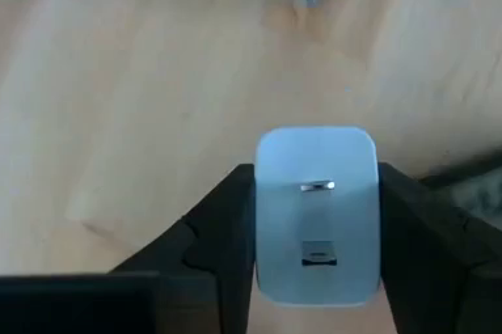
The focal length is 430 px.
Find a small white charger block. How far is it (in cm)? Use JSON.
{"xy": [313, 215], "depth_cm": 9.5}
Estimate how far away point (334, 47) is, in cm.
15.9
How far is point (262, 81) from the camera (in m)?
0.16
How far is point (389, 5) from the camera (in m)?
0.16
